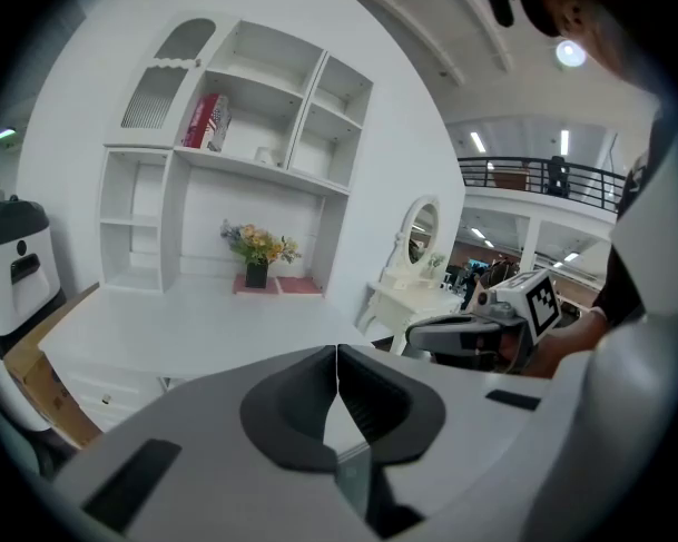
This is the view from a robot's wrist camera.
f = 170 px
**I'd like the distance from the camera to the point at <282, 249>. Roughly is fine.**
58cm.

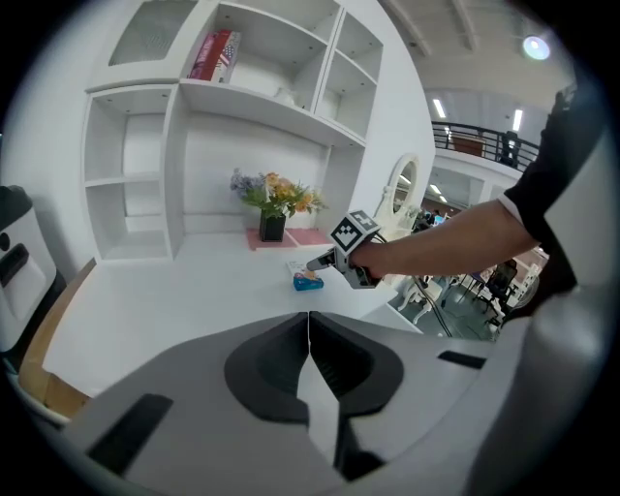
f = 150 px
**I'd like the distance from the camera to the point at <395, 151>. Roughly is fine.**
104cm.

